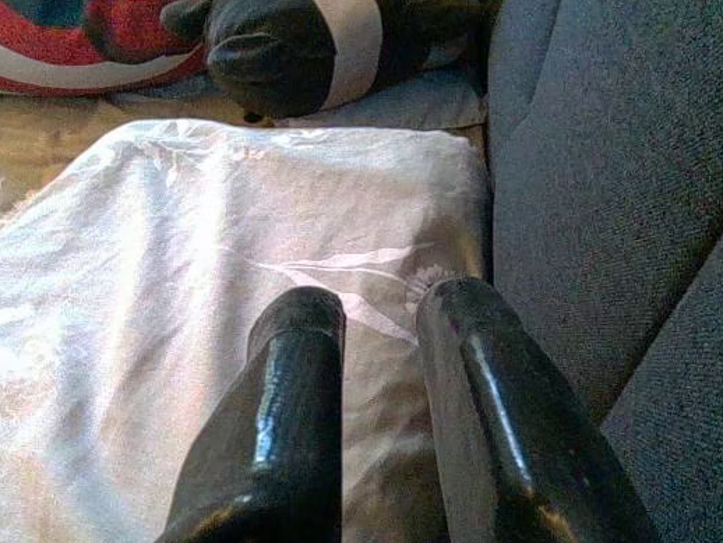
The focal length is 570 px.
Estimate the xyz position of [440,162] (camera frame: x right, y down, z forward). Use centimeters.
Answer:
(5.8, -8.1, 42.0)

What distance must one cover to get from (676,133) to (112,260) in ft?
1.009

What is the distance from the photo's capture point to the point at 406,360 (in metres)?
0.304

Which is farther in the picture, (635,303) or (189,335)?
(189,335)

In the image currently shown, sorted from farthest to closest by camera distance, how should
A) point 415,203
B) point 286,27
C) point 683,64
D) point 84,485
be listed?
point 286,27, point 415,203, point 84,485, point 683,64

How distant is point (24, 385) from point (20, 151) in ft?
1.520

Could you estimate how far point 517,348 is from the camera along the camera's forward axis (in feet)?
0.235

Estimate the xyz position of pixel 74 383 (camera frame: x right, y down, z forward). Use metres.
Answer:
(-0.145, 0.056, 0.283)

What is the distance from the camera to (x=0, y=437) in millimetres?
262

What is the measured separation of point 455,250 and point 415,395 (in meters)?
0.121

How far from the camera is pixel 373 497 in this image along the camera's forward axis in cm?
25.5

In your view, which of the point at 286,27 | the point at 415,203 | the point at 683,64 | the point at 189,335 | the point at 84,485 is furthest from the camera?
the point at 286,27

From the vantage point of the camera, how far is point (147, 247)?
1.155ft

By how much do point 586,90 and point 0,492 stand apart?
12.26 inches

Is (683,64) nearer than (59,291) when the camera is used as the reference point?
Yes

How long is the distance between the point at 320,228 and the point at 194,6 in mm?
357

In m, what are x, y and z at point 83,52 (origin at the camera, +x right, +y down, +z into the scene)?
(-0.323, -0.253, 0.662)

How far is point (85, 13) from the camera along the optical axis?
629mm

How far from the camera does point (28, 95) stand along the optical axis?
71.3 centimetres

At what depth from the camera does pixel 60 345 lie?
298mm

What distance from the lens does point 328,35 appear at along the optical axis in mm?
555

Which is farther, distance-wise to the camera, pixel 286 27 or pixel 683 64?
pixel 286 27
